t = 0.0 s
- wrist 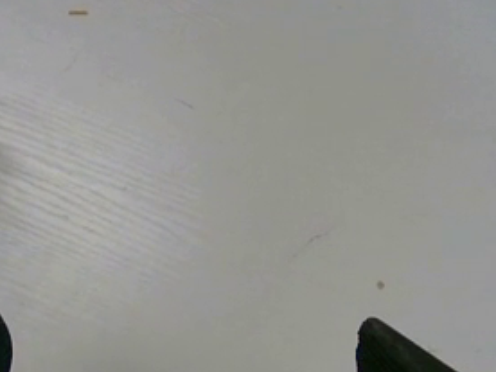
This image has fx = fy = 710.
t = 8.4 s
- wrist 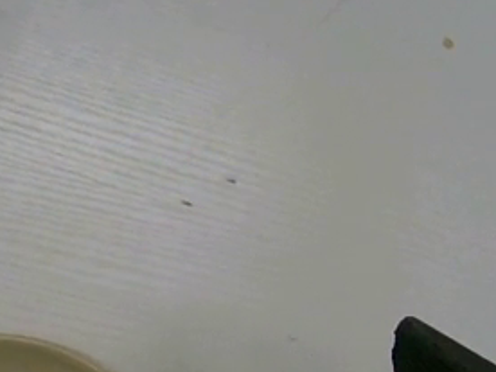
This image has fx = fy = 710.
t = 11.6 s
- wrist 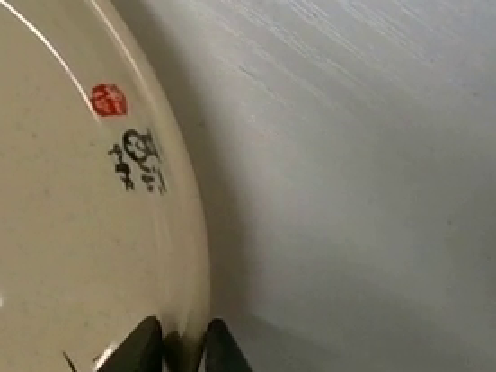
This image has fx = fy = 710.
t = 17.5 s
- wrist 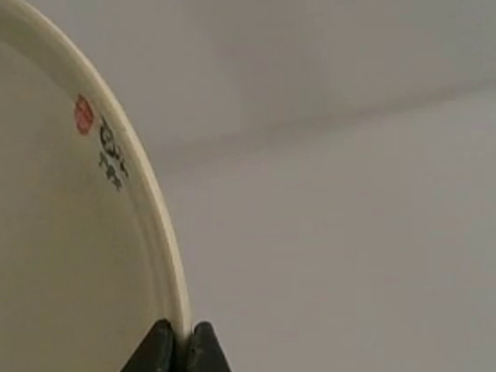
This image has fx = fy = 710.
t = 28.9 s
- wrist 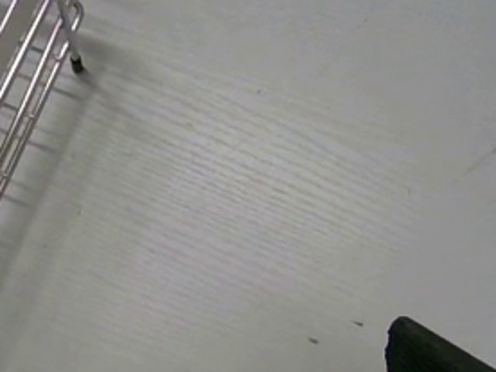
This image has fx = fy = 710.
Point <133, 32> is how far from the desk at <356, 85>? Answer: 115 millimeters.
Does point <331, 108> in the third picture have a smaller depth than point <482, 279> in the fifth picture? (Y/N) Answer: Y.
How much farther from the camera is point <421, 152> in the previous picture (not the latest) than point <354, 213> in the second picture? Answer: 191 millimeters.
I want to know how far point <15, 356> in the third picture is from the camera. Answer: 174 millimeters.
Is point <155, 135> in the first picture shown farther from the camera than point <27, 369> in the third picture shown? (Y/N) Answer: Y.
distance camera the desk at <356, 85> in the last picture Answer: 352 millimeters.
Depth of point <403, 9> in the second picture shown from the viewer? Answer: 342 millimeters.
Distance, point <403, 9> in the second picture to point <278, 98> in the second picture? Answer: 75 millimeters.
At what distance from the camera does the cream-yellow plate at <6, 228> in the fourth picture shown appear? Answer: 193 millimeters.
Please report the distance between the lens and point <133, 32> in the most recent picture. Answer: 362 millimeters.
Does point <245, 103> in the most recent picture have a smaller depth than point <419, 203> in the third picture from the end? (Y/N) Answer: N.
